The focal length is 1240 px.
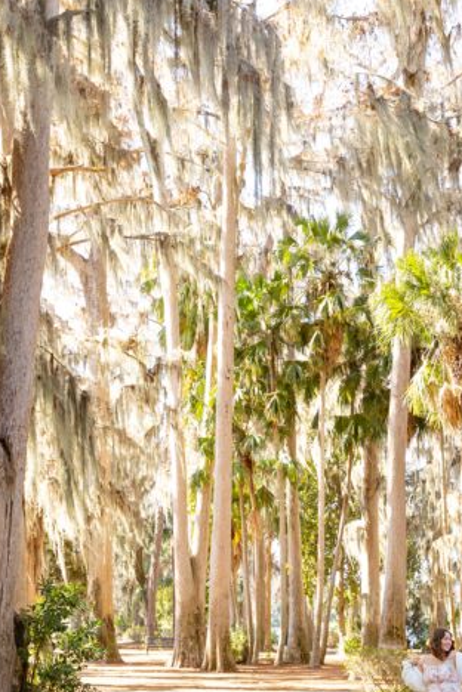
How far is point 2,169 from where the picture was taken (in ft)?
35.6

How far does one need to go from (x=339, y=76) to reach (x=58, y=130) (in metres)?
5.93

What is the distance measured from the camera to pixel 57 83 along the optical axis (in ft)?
29.7

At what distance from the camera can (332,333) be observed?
25.5 metres

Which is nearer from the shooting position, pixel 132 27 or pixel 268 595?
pixel 132 27

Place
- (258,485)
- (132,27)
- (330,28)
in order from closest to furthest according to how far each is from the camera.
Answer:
(132,27) → (330,28) → (258,485)

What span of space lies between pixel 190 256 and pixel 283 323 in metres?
10.5

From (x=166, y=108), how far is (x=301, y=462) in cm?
2320

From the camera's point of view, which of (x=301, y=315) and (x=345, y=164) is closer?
(x=345, y=164)

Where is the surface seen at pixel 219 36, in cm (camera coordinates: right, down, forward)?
(-8, -230, 941)

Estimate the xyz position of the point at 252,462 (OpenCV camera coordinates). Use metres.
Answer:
(0.49, 2.65, 28.00)

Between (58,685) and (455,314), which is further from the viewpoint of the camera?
(455,314)

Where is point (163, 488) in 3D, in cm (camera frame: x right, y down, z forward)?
(-153, 325, 2796)

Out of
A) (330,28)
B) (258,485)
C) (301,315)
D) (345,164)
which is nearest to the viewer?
(345,164)

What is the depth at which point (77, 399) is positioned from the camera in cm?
1181

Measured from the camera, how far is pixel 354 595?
4661cm

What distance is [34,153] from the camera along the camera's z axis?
418 inches

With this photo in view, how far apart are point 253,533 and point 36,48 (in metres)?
24.8

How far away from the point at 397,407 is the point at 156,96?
34.5 feet

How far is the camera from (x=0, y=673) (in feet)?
31.2

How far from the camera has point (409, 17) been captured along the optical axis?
506 inches

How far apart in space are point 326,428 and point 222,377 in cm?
779

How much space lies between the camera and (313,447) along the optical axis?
3177 cm
